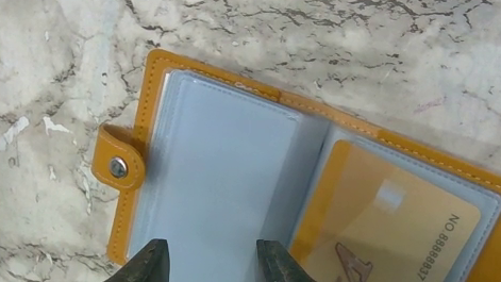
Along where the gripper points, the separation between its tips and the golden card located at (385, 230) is 0.9 centimetres.
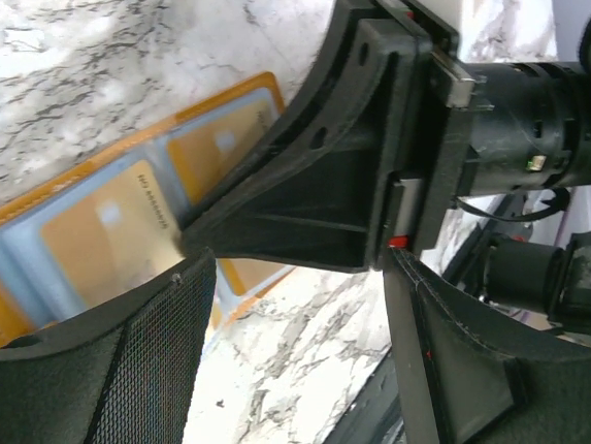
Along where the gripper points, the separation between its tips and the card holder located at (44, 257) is 0.5 centimetres.
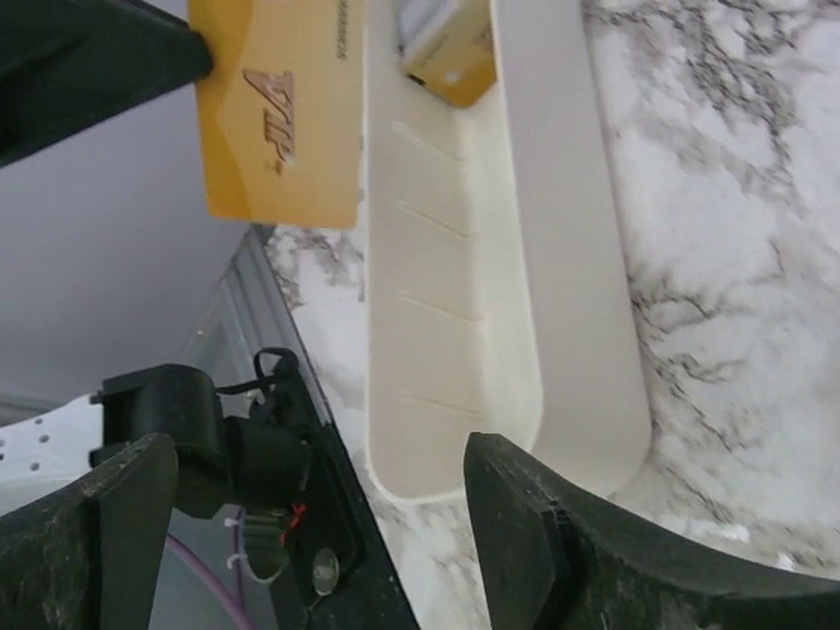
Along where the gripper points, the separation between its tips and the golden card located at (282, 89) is 11.5 centimetres.
